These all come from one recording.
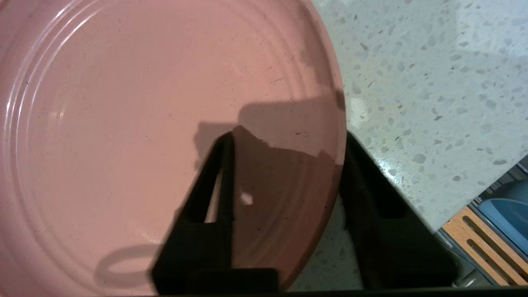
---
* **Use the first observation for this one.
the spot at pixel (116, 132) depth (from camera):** 15.4 cm
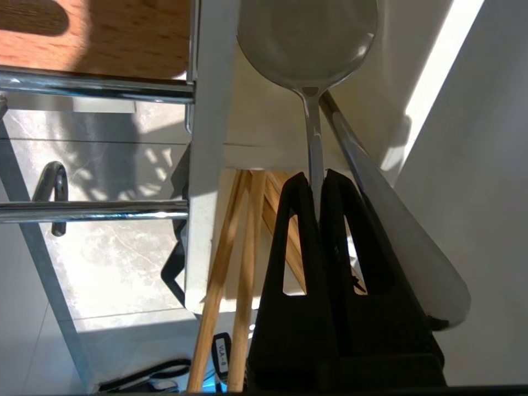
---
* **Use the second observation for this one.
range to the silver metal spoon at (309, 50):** 13.3 cm
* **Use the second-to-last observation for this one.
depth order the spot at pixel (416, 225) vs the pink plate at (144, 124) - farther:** The pink plate at (144, 124)
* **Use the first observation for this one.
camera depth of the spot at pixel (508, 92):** 11.0 cm
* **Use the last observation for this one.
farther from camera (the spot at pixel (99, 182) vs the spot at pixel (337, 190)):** The spot at pixel (99, 182)
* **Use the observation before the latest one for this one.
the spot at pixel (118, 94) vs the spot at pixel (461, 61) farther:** The spot at pixel (118, 94)
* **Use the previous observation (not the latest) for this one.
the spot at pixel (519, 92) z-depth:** 10.9 cm
